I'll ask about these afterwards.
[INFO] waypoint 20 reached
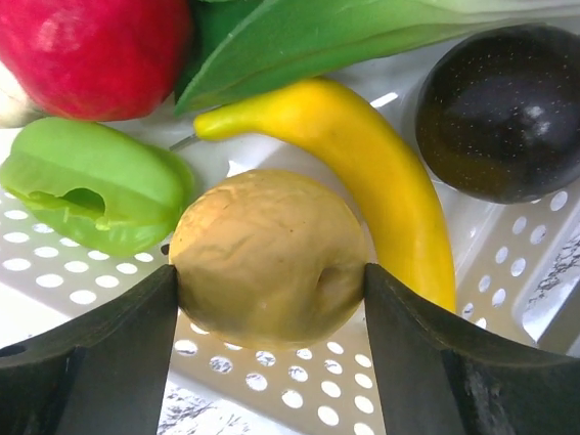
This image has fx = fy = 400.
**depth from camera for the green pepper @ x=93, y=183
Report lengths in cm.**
About 16.3 centimetres

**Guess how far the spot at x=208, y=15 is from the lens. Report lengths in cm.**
About 14.8 centimetres

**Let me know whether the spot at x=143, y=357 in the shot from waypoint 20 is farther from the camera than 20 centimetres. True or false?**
False

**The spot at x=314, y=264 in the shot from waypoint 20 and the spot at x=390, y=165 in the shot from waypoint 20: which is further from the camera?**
The spot at x=390, y=165 in the shot from waypoint 20

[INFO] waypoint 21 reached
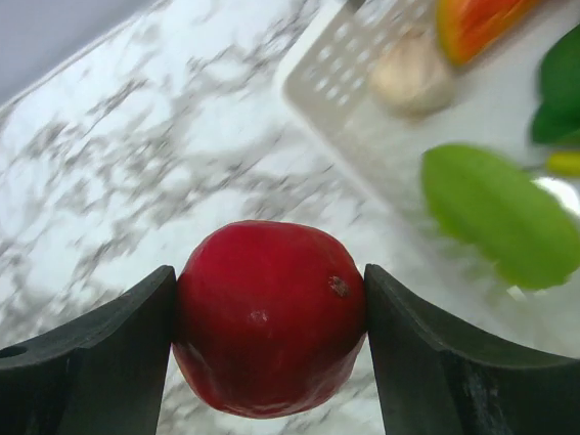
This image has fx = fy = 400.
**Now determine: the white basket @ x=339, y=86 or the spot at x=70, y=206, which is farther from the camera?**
The spot at x=70, y=206

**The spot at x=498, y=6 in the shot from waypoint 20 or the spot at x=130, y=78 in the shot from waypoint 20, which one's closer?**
The spot at x=498, y=6 in the shot from waypoint 20

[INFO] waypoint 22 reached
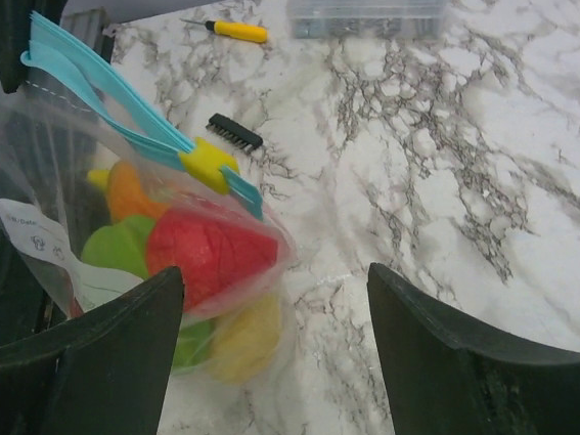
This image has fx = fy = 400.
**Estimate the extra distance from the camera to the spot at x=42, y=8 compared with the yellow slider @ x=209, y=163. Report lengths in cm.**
About 5.9 centimetres

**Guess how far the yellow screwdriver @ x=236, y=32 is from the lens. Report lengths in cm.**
About 56.2 centimetres

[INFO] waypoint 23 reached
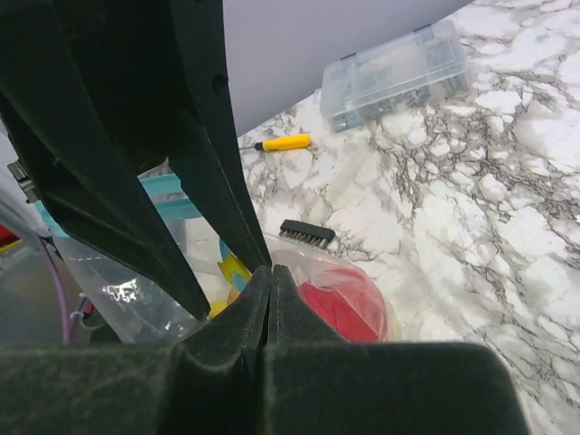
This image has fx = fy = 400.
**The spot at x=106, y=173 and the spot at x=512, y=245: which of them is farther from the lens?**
The spot at x=512, y=245

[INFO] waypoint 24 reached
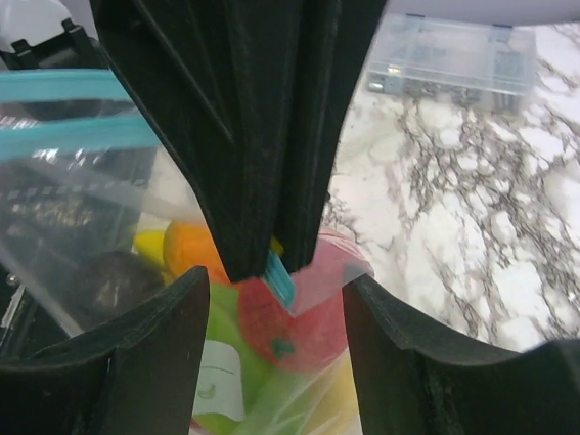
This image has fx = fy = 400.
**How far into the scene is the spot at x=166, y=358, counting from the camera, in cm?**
About 9.5 centimetres

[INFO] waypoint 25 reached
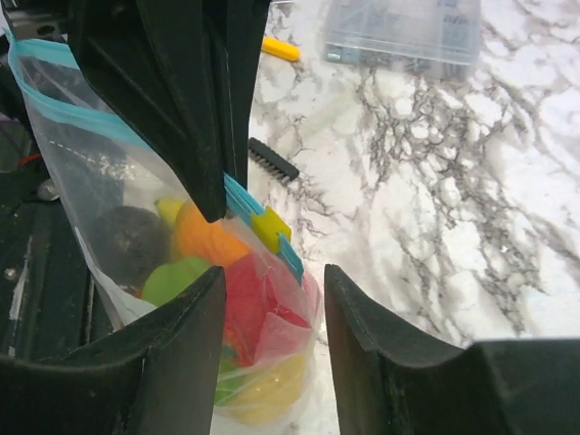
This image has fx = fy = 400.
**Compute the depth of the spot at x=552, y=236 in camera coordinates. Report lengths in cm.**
About 42.1 centimetres

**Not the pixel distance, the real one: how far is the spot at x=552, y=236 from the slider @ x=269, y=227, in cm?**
About 40.6 centimetres

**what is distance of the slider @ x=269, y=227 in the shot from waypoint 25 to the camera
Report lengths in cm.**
About 13.3 centimetres

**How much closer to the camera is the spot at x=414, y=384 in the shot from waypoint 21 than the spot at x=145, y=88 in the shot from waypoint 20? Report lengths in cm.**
5.7 centimetres

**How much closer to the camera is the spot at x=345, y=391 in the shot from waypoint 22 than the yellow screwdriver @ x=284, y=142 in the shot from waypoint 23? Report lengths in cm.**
32.9 centimetres

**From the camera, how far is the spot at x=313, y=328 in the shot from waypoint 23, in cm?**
About 8.7 centimetres

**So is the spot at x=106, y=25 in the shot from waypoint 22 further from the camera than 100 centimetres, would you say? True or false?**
False

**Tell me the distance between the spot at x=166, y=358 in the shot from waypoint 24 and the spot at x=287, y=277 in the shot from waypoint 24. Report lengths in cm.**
About 3.6 centimetres

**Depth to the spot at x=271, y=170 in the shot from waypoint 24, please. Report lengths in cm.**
About 8.9 centimetres

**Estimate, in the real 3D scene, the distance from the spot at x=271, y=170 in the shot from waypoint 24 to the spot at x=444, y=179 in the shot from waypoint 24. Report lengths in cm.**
About 38.4 centimetres

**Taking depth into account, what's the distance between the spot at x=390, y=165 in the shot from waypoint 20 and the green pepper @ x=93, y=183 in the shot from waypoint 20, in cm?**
About 12.0 centimetres

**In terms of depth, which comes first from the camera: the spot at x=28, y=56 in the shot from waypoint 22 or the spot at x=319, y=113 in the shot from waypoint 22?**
The spot at x=28, y=56 in the shot from waypoint 22

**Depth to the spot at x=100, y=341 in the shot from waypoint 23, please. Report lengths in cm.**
About 52.3 centimetres

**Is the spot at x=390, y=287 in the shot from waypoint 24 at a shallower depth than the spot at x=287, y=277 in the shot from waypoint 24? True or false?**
False

